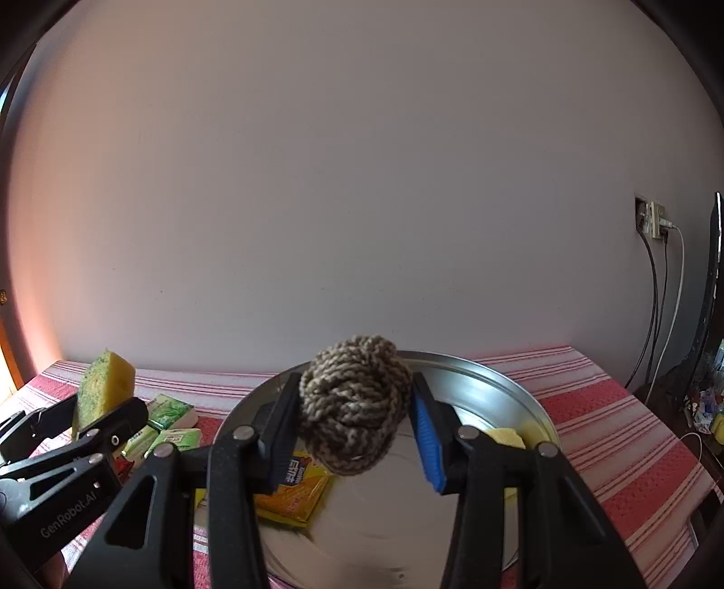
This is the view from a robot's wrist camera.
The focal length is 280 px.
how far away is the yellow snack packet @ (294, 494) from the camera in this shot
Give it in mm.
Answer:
167 mm
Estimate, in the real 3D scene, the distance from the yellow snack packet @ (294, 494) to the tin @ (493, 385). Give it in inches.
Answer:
7.9 in
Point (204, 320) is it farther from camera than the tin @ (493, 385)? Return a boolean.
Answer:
True
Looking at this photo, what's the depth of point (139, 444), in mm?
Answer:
193 mm
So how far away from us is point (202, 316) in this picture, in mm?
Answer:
370 mm
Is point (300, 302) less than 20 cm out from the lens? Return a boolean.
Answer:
False
